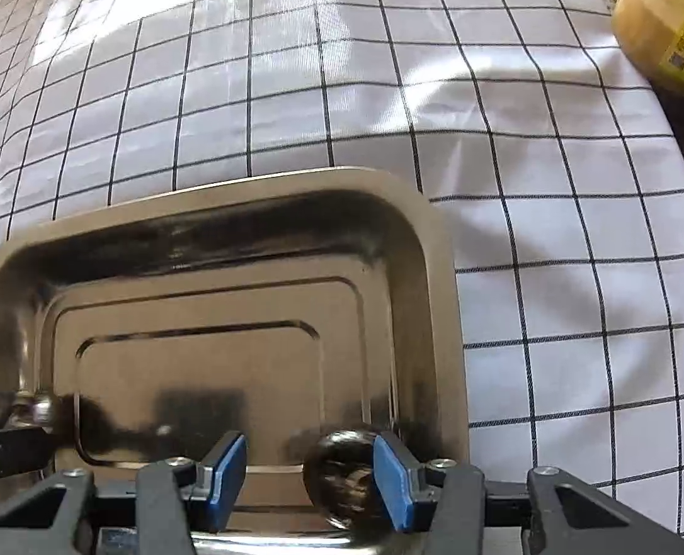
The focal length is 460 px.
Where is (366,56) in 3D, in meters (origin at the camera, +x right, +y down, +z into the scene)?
(0.015, -0.125, 0.245)

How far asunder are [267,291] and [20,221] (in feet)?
0.566

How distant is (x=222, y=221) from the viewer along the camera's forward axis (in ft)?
0.691

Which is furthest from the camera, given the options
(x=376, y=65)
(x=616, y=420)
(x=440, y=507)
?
(x=376, y=65)

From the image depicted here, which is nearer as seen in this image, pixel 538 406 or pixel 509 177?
pixel 538 406

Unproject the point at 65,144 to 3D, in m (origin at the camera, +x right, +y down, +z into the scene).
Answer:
(-0.175, -0.091, 0.258)

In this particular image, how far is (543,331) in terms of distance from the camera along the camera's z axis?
0.667 ft

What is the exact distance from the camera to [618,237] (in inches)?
8.25

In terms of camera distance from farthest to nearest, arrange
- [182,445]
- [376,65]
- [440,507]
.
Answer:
[376,65] → [182,445] → [440,507]

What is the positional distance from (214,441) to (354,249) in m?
0.113

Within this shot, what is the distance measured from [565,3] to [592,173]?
0.456 ft

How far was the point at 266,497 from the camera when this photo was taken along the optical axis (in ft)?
0.649

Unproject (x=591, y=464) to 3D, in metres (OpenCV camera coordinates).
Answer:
(0.117, 0.083, 0.183)

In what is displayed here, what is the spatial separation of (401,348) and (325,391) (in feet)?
0.131

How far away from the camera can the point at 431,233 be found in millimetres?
190

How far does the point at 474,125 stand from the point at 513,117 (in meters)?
0.025

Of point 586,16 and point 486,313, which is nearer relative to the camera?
point 486,313

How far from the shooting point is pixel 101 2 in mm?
315

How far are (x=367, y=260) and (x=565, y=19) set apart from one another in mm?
217

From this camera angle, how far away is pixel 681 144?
0.711 feet

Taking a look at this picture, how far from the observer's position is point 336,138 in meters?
0.229

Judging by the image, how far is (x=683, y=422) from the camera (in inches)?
7.09
